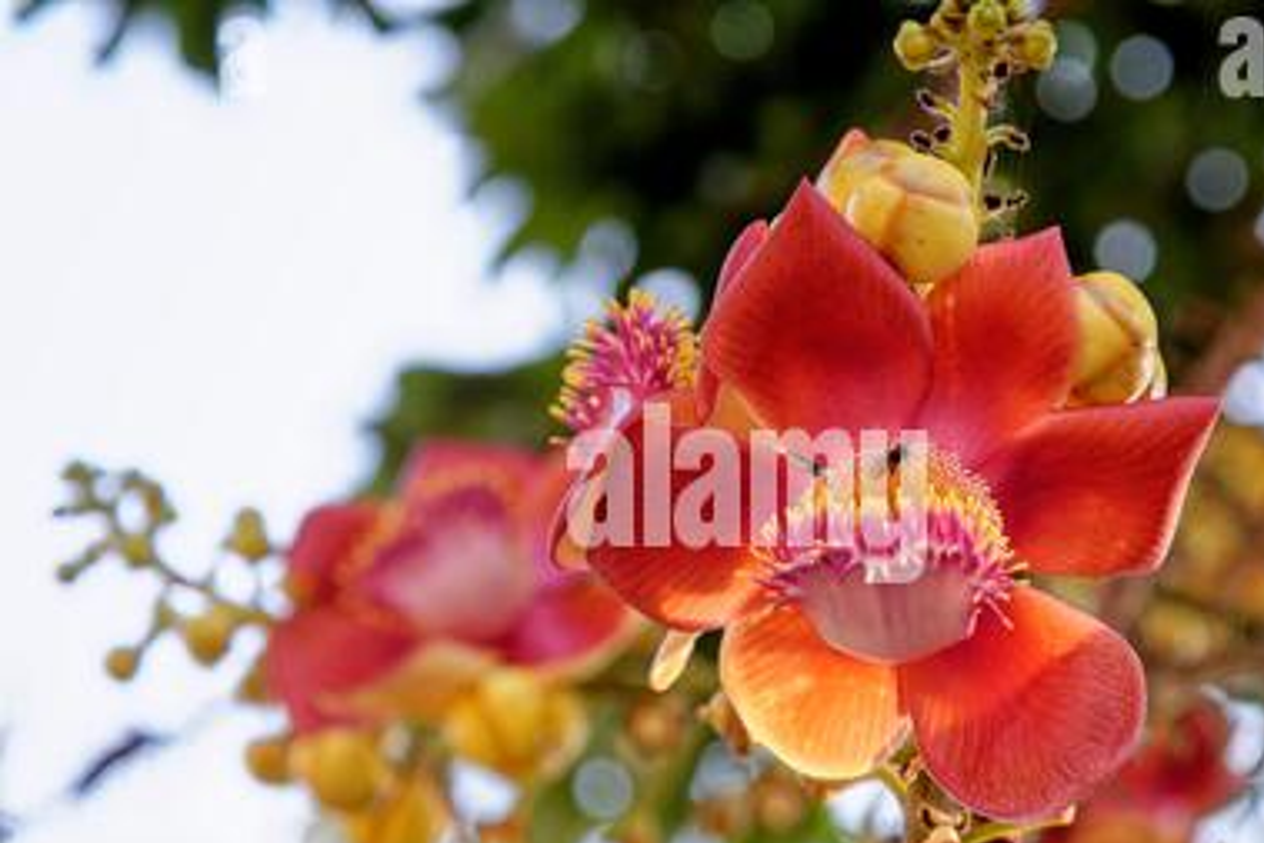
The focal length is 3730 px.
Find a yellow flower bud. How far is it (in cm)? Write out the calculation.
Pixel: (905, 204)
Edges: (838, 151), (968, 258)
Size in the image = sqrt((968 - 838)^2 + (258 - 151)^2) = 168 px
Actual size: about 2.5 cm
Depth = focal length * actual size / size in the image = 3730 * 2.5 / 168 = 55.5 cm
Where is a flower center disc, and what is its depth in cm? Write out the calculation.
Pixel: (892, 554)
Edges: (768, 561), (1008, 551)
Size in the image = sqrt((1008 - 768)^2 + (561 - 551)^2) = 240 px
Actual size: about 3.7 cm
Depth = focal length * actual size / size in the image = 3730 * 3.7 / 240 = 57.5 cm
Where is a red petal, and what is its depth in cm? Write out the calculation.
Pixel: (822, 328)
Edges: (765, 241), (885, 428)
Size in the image = sqrt((885 - 765)^2 + (428 - 241)^2) = 222 px
Actual size: about 3.4 cm
Depth = focal length * actual size / size in the image = 3730 * 3.4 / 222 = 57.1 cm
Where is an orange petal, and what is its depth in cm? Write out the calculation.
Pixel: (1025, 708)
Edges: (922, 754), (1138, 664)
Size in the image = sqrt((1138 - 922)^2 + (754 - 664)^2) = 234 px
Actual size: about 3.6 cm
Depth = focal length * actual size / size in the image = 3730 * 3.6 / 234 = 57.4 cm
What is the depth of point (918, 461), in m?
0.589
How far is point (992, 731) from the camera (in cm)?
56.8
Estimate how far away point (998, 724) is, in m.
0.570
